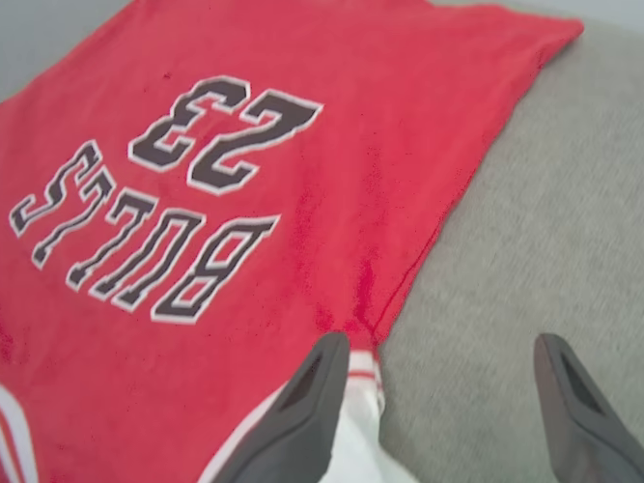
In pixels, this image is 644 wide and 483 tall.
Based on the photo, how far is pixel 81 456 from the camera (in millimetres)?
229

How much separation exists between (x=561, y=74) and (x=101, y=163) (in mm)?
284

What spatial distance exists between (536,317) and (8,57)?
44.8 centimetres

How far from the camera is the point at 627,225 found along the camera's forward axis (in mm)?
206

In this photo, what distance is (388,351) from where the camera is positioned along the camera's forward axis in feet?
0.678

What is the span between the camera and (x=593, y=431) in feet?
0.236

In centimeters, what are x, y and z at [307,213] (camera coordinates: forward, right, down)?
(25.9, -0.6, -1.4)

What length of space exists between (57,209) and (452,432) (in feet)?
0.847

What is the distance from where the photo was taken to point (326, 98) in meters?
0.308

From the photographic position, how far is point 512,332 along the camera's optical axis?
0.194 m

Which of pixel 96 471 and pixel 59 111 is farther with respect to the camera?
pixel 59 111

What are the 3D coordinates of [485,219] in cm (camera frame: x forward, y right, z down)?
(22.8, 8.0, -1.1)

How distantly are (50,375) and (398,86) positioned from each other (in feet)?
0.783

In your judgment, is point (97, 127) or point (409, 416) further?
point (97, 127)

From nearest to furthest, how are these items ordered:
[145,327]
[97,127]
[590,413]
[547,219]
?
1. [590,413]
2. [547,219]
3. [145,327]
4. [97,127]

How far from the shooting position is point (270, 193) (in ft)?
0.898

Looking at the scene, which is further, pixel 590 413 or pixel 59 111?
pixel 59 111

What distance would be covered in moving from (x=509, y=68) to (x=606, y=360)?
7.51 inches

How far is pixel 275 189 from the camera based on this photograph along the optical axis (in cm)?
27.4

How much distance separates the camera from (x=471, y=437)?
0.179 m

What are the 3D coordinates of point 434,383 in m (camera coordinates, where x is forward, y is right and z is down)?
(0.193, 0.046, 0.059)

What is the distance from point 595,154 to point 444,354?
138 millimetres

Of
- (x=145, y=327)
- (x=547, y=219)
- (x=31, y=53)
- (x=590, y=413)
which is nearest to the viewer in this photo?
(x=590, y=413)
